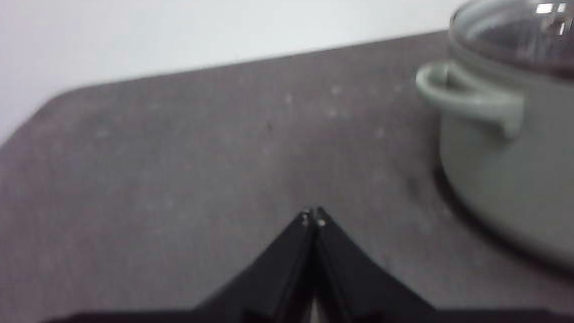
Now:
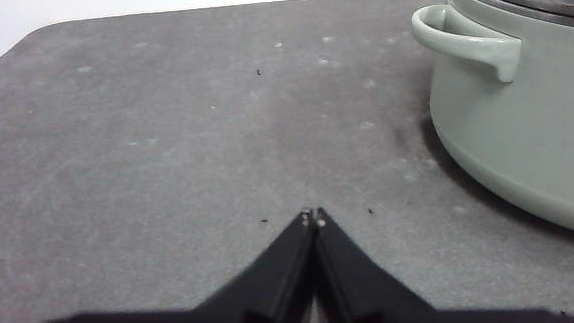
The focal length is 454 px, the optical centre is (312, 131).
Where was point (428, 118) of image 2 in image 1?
[440, 168]
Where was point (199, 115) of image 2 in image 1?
[214, 174]
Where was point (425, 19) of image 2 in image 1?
[428, 78]
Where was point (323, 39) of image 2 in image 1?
[331, 91]
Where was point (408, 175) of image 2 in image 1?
[423, 226]
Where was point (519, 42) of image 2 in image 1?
[521, 100]
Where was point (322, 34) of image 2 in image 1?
[330, 86]
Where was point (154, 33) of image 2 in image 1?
[168, 93]
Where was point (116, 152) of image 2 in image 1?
[135, 216]
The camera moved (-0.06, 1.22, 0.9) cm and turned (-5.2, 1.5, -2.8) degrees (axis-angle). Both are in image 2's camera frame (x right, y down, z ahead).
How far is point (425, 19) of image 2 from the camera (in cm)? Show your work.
In image 1: (428, 78)
Lens distortion: small
Corrected for the turn = (428, 78) rotated by (5.2, -1.5, 2.8) degrees = (420, 42)
Parallax in y = 42 - 19 = 23 px
Pixels from centre = 42 - 131 = -89 px
Depth = (focal length · move down - pixels from centre · move ahead) / parallax = (454 · 1.22 - (-89) · 0.9) / 23 = (553.88 - (-80.1)) / 23 = 633.98 / 23 = 27.6 cm
